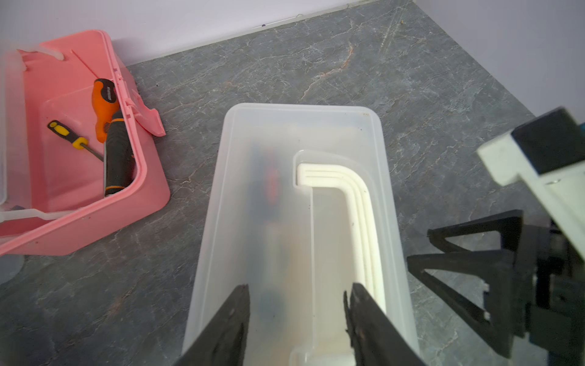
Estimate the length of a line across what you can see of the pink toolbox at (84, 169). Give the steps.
Real size ≈ 28.4 cm
Endpoints: (84, 31), (84, 245)
Size in pixels = 245 − 31 = 214 px
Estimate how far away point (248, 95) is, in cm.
35.6
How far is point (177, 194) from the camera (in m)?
0.28
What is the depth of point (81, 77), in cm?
32.7
